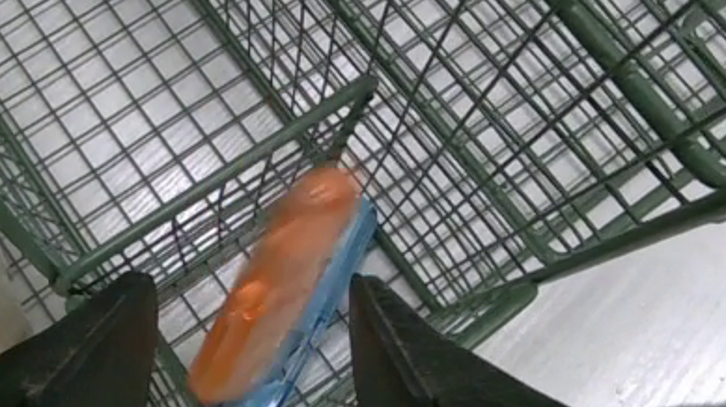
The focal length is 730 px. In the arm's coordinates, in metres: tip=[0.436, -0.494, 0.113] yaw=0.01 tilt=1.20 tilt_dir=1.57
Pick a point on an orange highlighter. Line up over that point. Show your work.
Orange highlighter: at (265, 301)
Going straight down, the gripper lands at: (251, 329)
Gap right in the picture: about 0.004 m
Gap up in the picture: about 0.009 m
Picture right, in the arm's axes = (cos(yaw), sin(yaw)) = (cos(0.01), sin(0.01)) = (1.000, 0.010)
Picture up, in the arm's axes = (-sin(yaw), cos(yaw)) = (-0.010, 1.000)
Move = gap right * picture right + gap up * picture up = 0.004 * (1.000, 0.010) + 0.009 * (-0.010, 1.000) = (0.004, 0.009) m
Target = tip + move = (0.436, -0.494) + (0.004, 0.009) = (0.440, -0.485) m
Distance to move = sqrt(0.004^2 + 0.009^2) = 0.010 m
Lined up before moving (within 0.02 m)? 0.010 < 0.02, so yes
